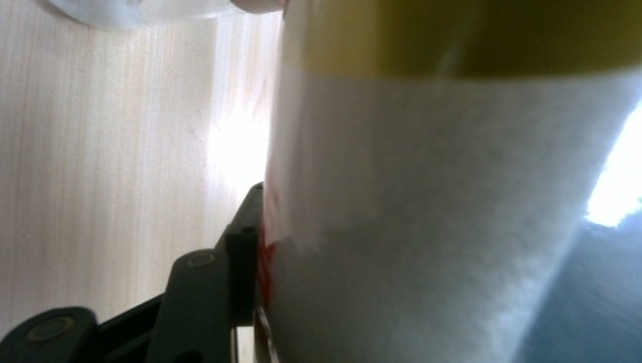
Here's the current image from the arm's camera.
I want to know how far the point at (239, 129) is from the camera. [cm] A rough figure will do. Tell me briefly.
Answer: The distance between the lens and the point at (239, 129) is 26 cm.
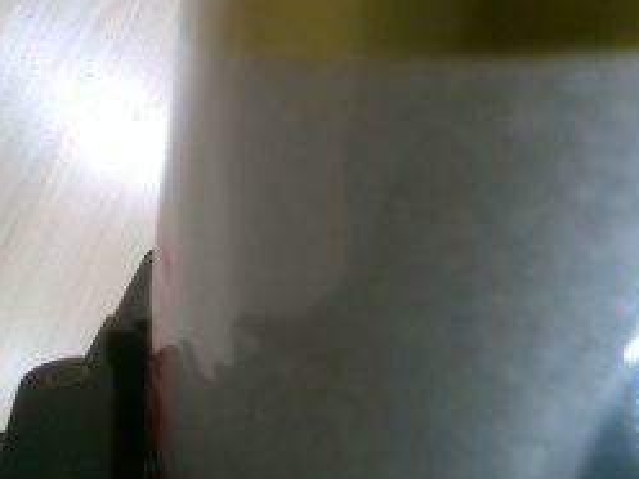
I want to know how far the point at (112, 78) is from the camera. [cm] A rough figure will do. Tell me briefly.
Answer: The distance between the lens and the point at (112, 78) is 28 cm.
